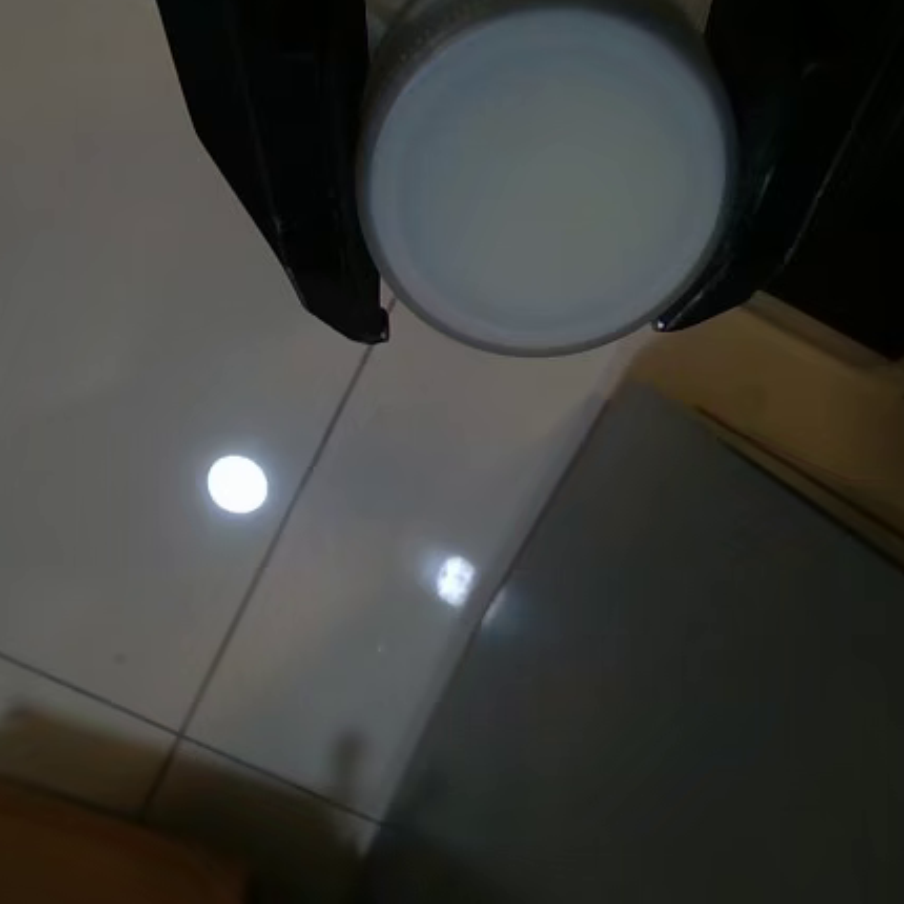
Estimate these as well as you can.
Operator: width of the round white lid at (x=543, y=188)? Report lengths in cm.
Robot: 3.3 centimetres.
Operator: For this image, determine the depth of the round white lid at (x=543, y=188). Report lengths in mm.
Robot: 76 millimetres.
